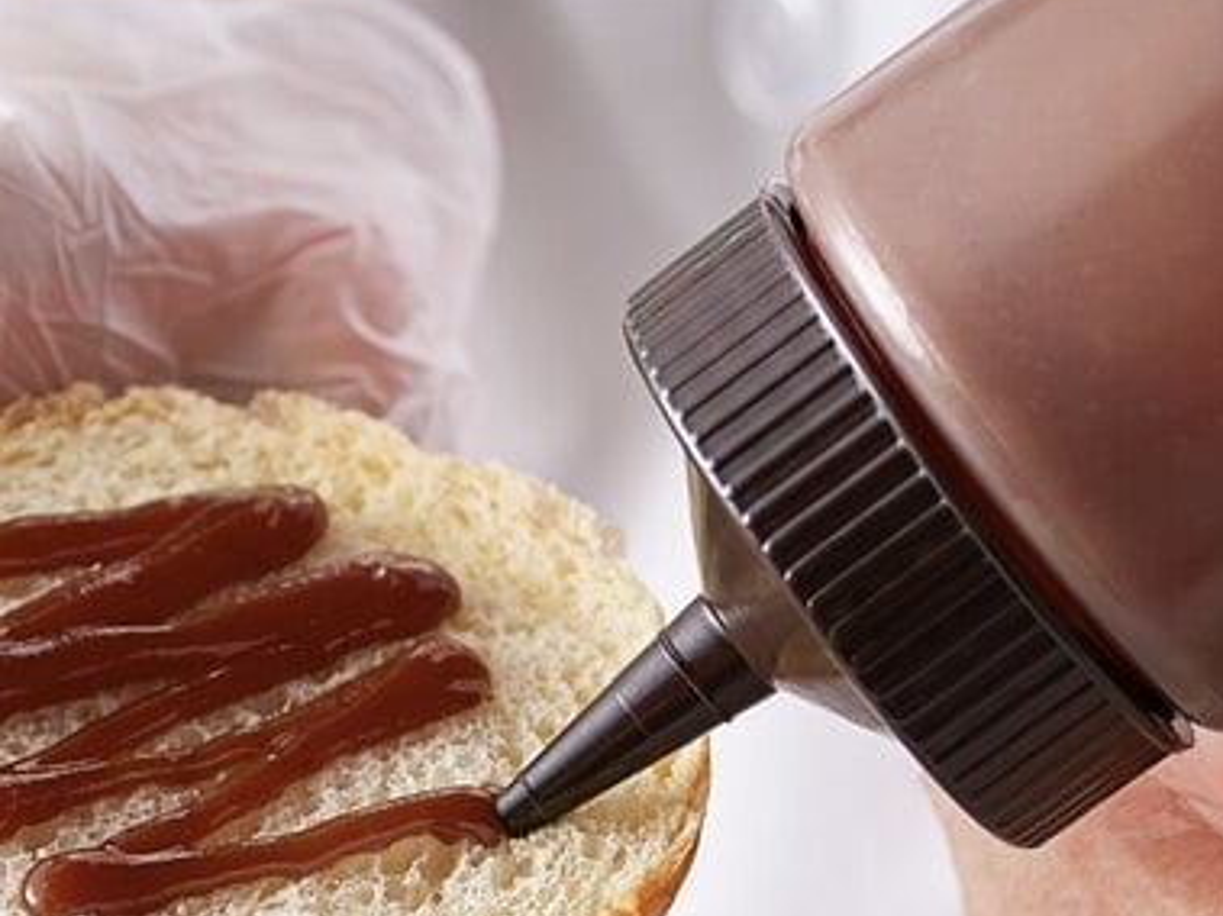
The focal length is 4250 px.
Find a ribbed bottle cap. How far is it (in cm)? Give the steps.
Location: (879, 540)
Endpoints: (679, 262), (1079, 811)
Size in the image = √((1079 - 679)² + (811 - 262)²) = 679 px
Real size ≈ 6.2 cm
Depth = focal length · real size / size in the image = 4250 · 6.2 / 679 = 38.8 cm
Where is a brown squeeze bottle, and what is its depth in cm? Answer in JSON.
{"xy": [1092, 337], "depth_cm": 37.5}
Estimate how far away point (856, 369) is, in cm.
38.4
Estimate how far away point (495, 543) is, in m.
0.495
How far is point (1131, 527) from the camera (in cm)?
37.9
